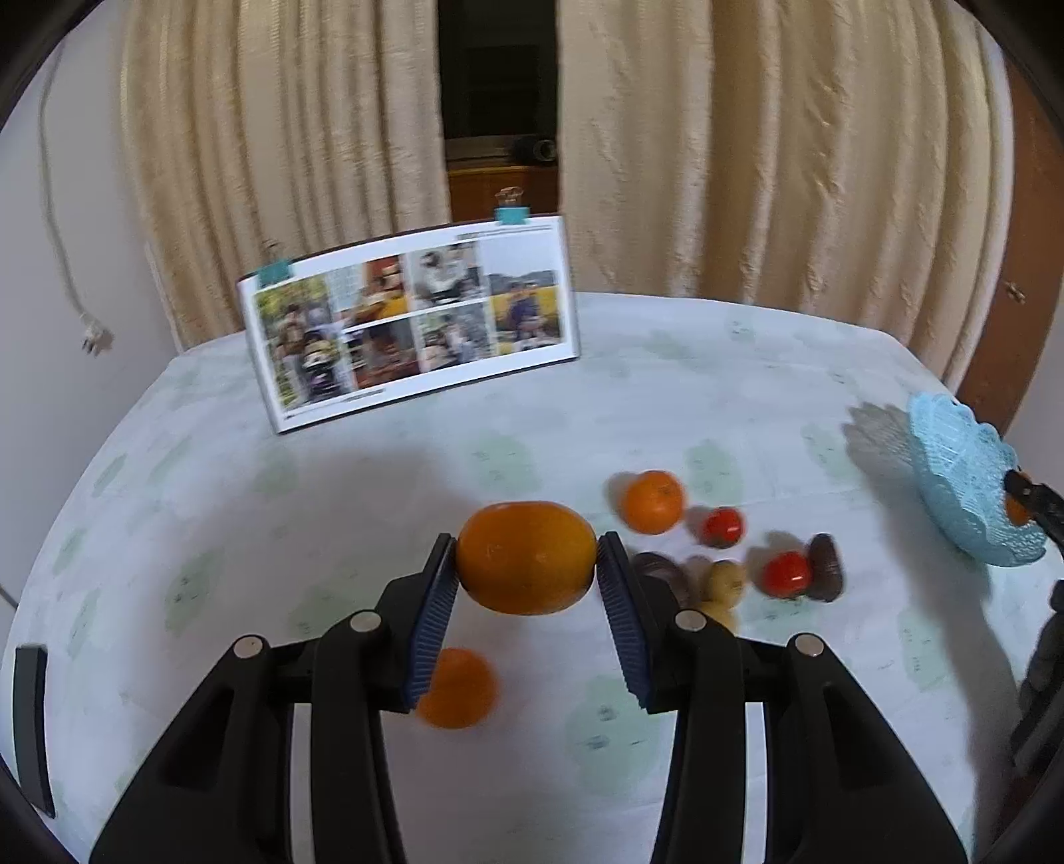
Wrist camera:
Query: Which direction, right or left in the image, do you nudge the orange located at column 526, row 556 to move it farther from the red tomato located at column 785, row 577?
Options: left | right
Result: left
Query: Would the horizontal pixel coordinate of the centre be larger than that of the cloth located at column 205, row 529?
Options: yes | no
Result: yes
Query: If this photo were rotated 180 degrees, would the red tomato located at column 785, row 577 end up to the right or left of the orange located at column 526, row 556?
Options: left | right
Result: left
